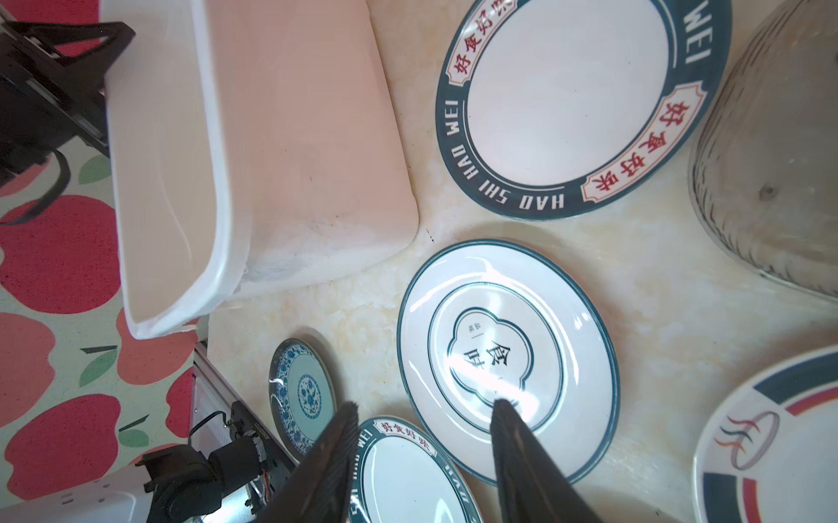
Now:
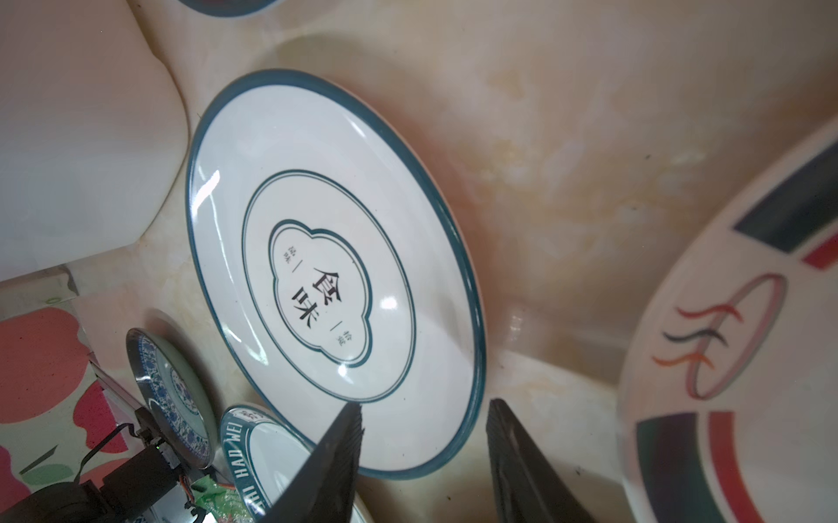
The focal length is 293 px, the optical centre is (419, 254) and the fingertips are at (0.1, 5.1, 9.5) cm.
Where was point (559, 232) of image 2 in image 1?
[663, 363]
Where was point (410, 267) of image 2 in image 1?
[567, 358]
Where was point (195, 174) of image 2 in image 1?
[426, 269]
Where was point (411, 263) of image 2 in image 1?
[569, 356]
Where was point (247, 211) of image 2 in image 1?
[449, 294]
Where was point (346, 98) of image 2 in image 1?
[551, 264]
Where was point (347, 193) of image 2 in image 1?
[533, 307]
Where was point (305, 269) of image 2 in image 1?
[484, 339]
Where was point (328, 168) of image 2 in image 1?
[525, 292]
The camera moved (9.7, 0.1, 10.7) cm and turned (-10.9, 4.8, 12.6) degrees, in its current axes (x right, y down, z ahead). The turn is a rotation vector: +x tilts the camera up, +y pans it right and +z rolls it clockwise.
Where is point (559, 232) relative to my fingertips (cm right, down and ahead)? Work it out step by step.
Same point in image 1: (663, 363)
Lens distortion: small
With the camera's turn undone = (663, 363) rotated by (10.9, -4.8, -12.6) degrees = (627, 252)
Disparity in x = 627 - 559 = 68 px
Pixels from centre = 627 - 419 = 208 px
Depth = (focal length * move right - pixels from centre * move ahead) / disparity = (293 * 9.7 - 208 * 10.7) / 68 = (2842.1 - 2225.6) / 68 = 616.5 / 68 = 9.1 cm
Right of the camera = (x - centre x) * depth / focal length = (559 - 419) * 9.1 / 293 = 4.3 cm
Down from the camera = (y - centre y) * depth / focal length = (232 - 254) * 9.1 / 293 = -0.7 cm
Offset = (right, down, depth) - fingertips = (4.3, -0.7, 9.1) - (0.1, 5.1, 9.5) = (4.2, -5.8, -0.4) cm
Would the fingertips close on that exact spot? no
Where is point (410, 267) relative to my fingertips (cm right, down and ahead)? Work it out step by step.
Same point in image 1: (567, 358)
Lens distortion: small
With the camera's turn undone = (567, 358) rotated by (10.9, -4.8, -12.6) degrees = (544, 267)
Disparity in x = 544 - 410 = 134 px
Pixels from centre = 544 - 419 = 125 px
Depth = (focal length * move right - pixels from centre * move ahead) / disparity = (293 * 9.7 - 125 * 10.7) / 134 = (2842.1 - 1337.5) / 134 = 1504.6 / 134 = 11.2 cm
Right of the camera = (x - centre x) * depth / focal length = (410 - 419) * 11.2 / 293 = -0.3 cm
Down from the camera = (y - centre y) * depth / focal length = (267 - 254) * 11.2 / 293 = 0.5 cm
Offset = (right, down, depth) - fingertips = (-0.3, 0.5, 11.2) - (0.1, 5.1, 9.5) = (-0.4, -4.6, 1.7) cm
Would the fingertips close on that exact spot? no
